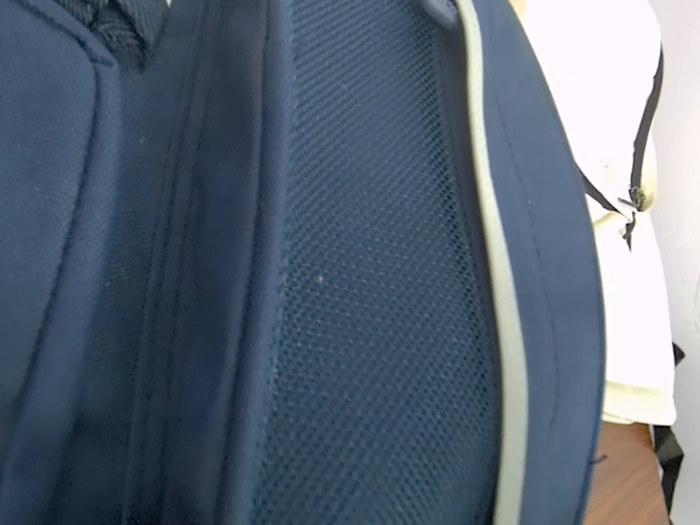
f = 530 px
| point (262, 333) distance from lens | 104 mm |
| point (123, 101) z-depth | 105 mm |
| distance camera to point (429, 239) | 144 mm |
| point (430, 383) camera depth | 136 mm |
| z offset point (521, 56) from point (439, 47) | 31 mm |
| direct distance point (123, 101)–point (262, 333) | 55 mm |
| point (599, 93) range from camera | 511 mm |
